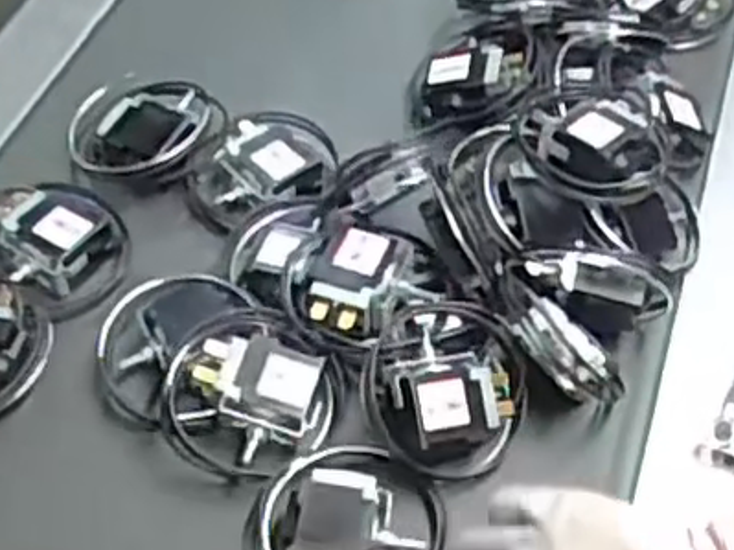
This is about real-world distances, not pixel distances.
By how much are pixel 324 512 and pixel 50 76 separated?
38.1 cm

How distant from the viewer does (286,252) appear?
58.5cm

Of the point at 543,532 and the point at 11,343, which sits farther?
the point at 11,343

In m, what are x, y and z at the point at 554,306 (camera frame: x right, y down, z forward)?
(0.089, 0.015, 0.535)

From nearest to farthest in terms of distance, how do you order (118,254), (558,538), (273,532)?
(558,538) → (273,532) → (118,254)

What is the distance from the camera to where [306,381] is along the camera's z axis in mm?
527

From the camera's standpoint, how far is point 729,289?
0.765 m

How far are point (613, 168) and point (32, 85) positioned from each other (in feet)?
1.232

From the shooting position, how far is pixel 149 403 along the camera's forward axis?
0.563m

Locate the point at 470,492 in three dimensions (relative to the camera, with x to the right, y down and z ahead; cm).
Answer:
(4.7, 10.0, 51.5)

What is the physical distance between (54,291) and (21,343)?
1.54 inches

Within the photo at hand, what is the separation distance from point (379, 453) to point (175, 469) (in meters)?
0.094

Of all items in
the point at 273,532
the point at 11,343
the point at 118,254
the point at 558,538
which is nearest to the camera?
the point at 558,538

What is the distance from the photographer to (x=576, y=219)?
0.576 metres

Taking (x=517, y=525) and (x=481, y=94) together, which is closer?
(x=517, y=525)

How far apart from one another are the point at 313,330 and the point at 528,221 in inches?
5.01

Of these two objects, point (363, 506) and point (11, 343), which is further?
point (11, 343)

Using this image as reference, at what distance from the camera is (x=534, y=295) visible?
0.548m

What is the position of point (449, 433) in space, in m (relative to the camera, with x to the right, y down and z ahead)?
(0.038, 0.072, 0.512)

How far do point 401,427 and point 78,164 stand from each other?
24.4 centimetres

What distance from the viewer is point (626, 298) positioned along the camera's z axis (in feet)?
1.745

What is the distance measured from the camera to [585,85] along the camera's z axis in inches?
24.90

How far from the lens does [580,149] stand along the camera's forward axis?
1.850 ft
